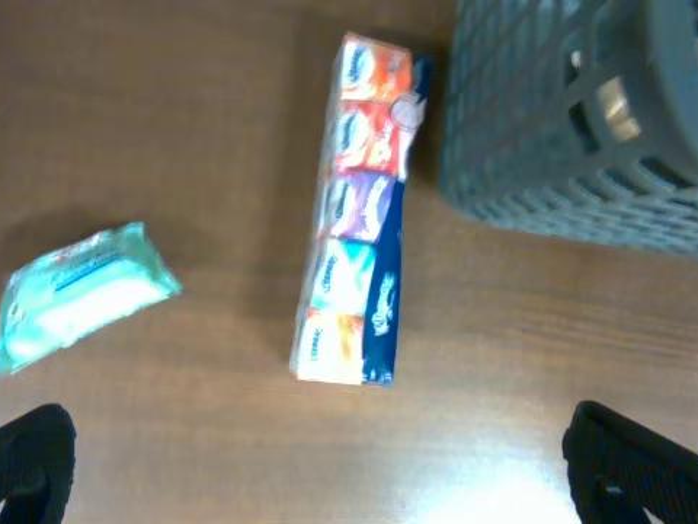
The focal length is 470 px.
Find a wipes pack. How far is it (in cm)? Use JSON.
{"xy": [343, 351], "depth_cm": 34.5}
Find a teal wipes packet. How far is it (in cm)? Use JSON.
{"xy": [105, 277], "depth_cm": 31.8}
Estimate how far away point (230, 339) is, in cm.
38.3
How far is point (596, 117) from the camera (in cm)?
20.0
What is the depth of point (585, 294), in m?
0.459
